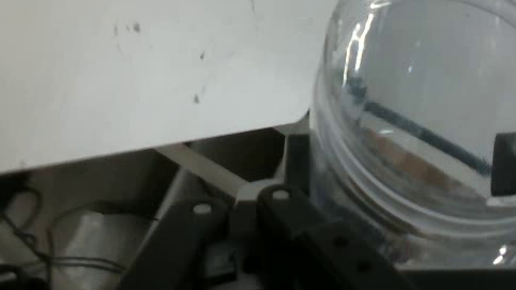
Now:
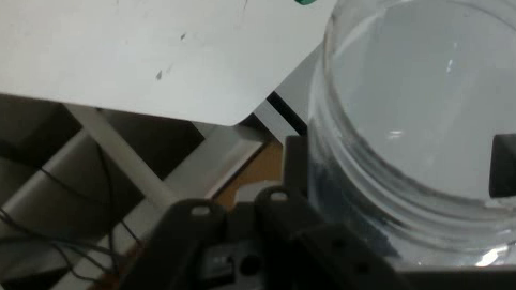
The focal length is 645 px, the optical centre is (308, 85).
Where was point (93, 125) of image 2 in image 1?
[188, 161]
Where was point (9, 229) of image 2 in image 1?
hidden
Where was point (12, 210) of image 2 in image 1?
hidden
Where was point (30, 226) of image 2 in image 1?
hidden
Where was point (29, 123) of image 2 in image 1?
[137, 177]
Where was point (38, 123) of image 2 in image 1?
[144, 174]
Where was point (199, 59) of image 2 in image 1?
[230, 71]
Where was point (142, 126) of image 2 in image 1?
[236, 146]
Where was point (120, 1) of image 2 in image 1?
[120, 45]
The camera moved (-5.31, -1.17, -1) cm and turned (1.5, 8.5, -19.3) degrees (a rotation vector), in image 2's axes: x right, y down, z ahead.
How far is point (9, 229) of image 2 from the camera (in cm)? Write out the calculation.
In image 1: hidden, so can't triangulate
Depth ≈ 130.9 cm
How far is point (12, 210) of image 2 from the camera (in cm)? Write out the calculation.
In image 1: hidden, so can't triangulate
Depth ≈ 128.2 cm
